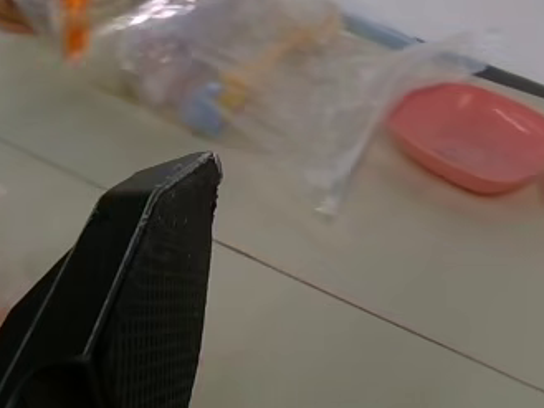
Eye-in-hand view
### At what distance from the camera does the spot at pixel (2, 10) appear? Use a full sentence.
The spot at pixel (2, 10) appears at a camera distance of 24.9 inches.

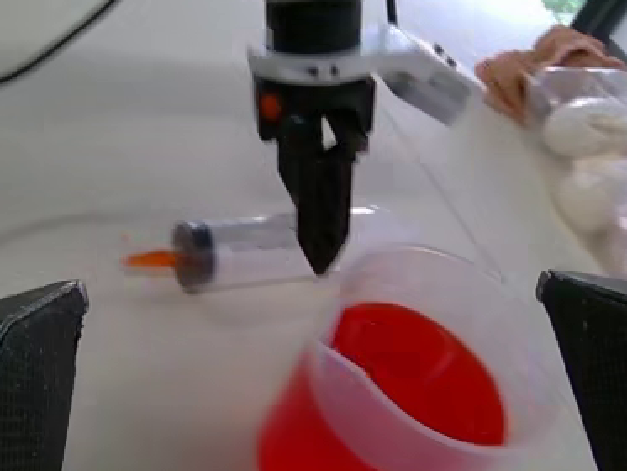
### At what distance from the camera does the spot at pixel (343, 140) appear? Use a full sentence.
The spot at pixel (343, 140) appears at a camera distance of 11.8 inches.

